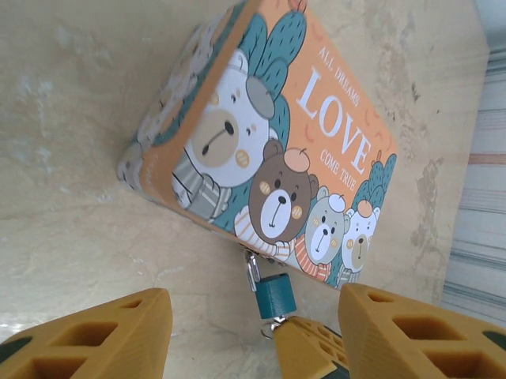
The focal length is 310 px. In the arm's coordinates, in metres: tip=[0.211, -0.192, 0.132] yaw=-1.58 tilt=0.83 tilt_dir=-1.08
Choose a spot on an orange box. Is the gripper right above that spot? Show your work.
Orange box: at (274, 145)
Going straight down, the gripper lands at: (112, 231)
Gap right in the image ≈ 0.057 m
Gap up in the image ≈ 0.050 m
Image right, in the arm's axes = (cos(yaw), sin(yaw)) = (cos(-1.58), sin(-1.58)) = (-0.009, -1.000)
Image up, in the arm's axes = (-sin(yaw), cos(yaw)) = (1.000, -0.009)
Move = gap right · image right + gap up · image up = 0.057 · (-0.009, -1.000) + 0.050 · (1.000, -0.009) = (0.049, -0.057) m
New position = tip + move = (0.211, -0.192) + (0.049, -0.057) = (0.260, -0.249) m
Distance to move = √(0.049² + (-0.057)²) = 0.075 m
Lined up (within 0.02 m)? 0.075 ≥ 0.02, so no
